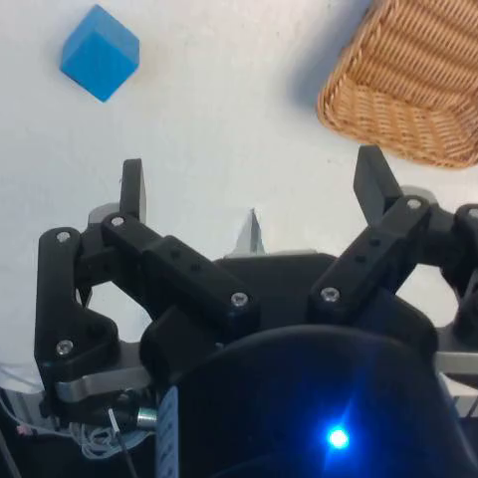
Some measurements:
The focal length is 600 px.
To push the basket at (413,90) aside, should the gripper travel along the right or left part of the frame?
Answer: right
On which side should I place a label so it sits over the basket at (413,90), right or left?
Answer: right
